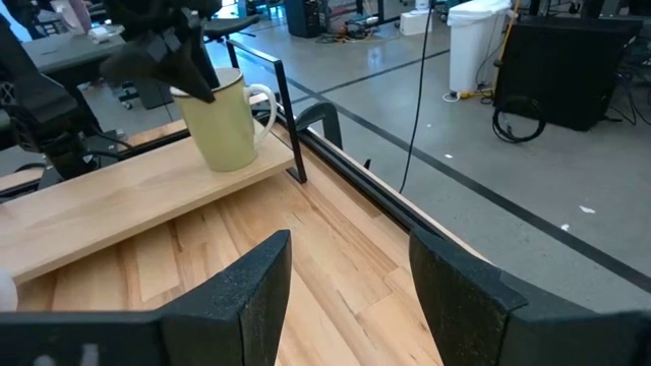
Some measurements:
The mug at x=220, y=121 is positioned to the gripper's left.
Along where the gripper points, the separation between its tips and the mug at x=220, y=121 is 12.5 inches.
